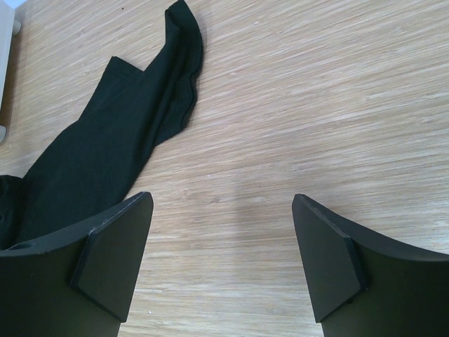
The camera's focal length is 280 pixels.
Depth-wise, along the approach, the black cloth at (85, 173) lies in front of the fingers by 12.8 cm.
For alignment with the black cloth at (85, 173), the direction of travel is left.
